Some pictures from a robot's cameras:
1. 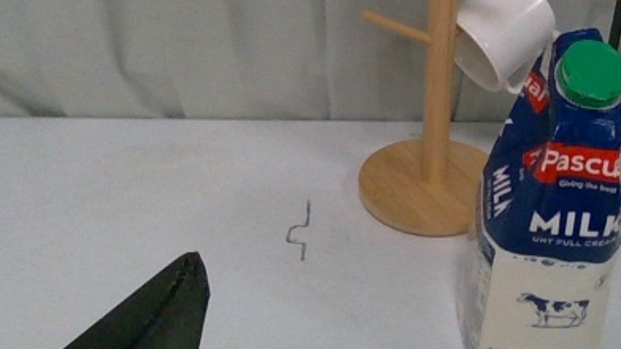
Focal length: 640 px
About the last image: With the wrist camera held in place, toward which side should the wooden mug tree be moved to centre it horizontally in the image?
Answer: left
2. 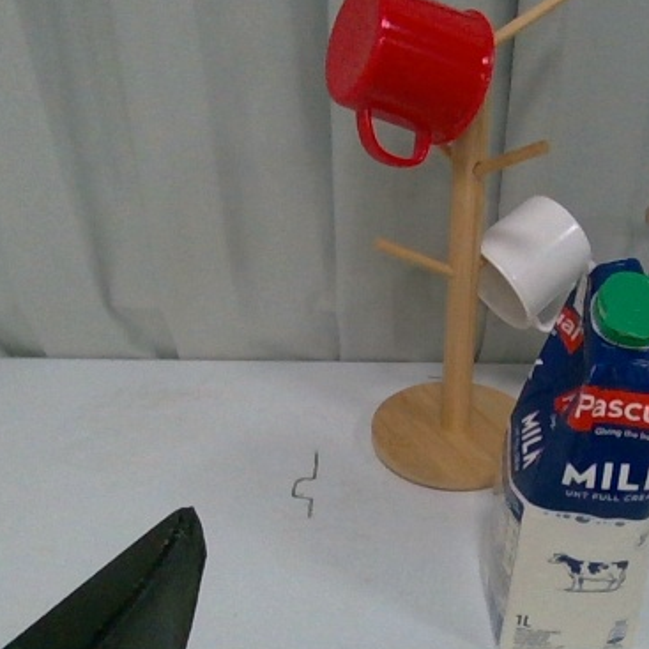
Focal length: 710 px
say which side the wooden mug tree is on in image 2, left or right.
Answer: right
